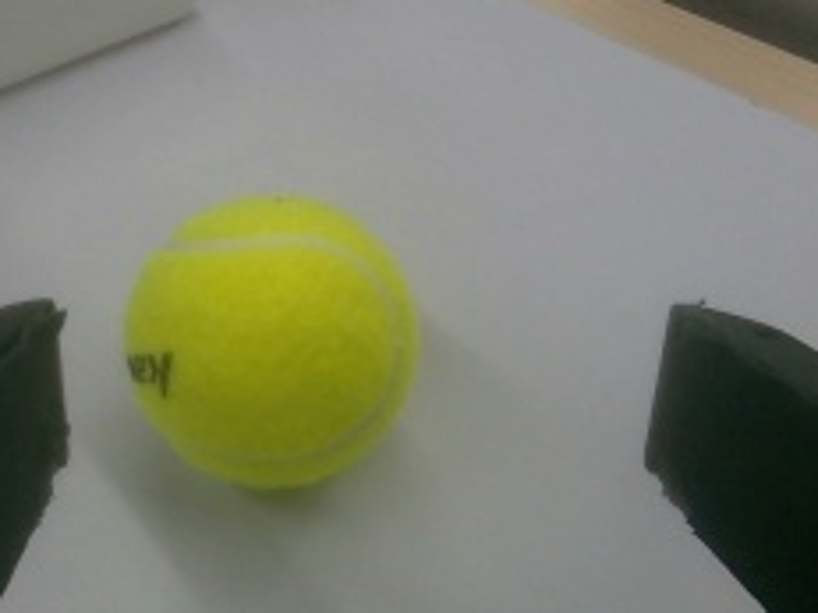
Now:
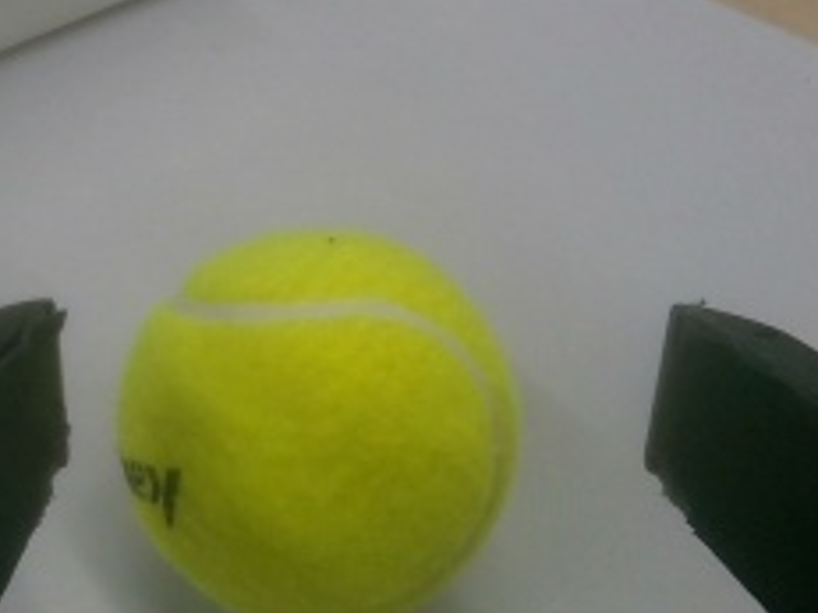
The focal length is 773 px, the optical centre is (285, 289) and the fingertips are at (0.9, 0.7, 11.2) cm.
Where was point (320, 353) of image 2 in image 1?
[267, 266]
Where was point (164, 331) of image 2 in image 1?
[159, 262]
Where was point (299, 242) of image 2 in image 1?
[256, 203]
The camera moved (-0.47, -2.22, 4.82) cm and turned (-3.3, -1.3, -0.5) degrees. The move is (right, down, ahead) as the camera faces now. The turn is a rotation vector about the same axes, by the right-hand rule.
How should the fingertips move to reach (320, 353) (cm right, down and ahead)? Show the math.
Match in image 1: (267, 266)
Lens distortion: small
With the camera's turn undone = (267, 266) rotated by (3.3, 1.3, 0.5) degrees = (285, 221)
Shift in y = 221 - 353 = -132 px
Pixels from centre = 221 - 289 = -68 px
Depth = (focal length · move down - pixels from centre · move ahead) / shift = (773 · (-2.22) - (-68) · 4.82) / (-132) = (-1716.06 - (-327.76)) / (-132) = -1388.3 / (-132) = 10.5 cm
Right of the camera = (x - centre x) · depth / focal length = (320 - 285) · 10.5 / 773 = 0.5 cm
Down from the camera = (y - centre y) · depth / focal length = (353 - 289) · 10.5 / 773 = 0.9 cm
From the fingertips = (right, down, depth) - fingertips = (0.5, 0.9, 10.5) - (0.9, 0.7, 11.2) = (-0.4, 0.2, -0.7) cm
Between the fingers? yes
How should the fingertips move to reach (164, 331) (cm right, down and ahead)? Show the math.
Match in image 1: (159, 262)
Lens distortion: small
With the camera's turn undone = (159, 262) rotated by (3.3, 1.3, 0.5) degrees = (177, 216)
Shift in y = 216 - 331 = -115 px
Pixels from centre = 216 - 289 = -73 px
Depth = (focal length · move down - pixels from centre · move ahead) / shift = (773 · (-2.22) - (-73) · 4.82) / (-115) = (-1716.06 - (-351.86)) / (-115) = -1364.2 / (-115) = 11.9 cm
Right of the camera = (x - centre x) · depth / focal length = (164 - 285) · 11.9 / 773 = -1.9 cm
Down from the camera = (y - centre y) · depth / focal length = (331 - 289) · 11.9 / 773 = 0.6 cm
From the fingertips = (right, down, depth) - fingertips = (-1.9, 0.6, 11.9) - (0.9, 0.7, 11.2) = (-2.8, -0.1, 0.7) cm
Between the fingers? maybe
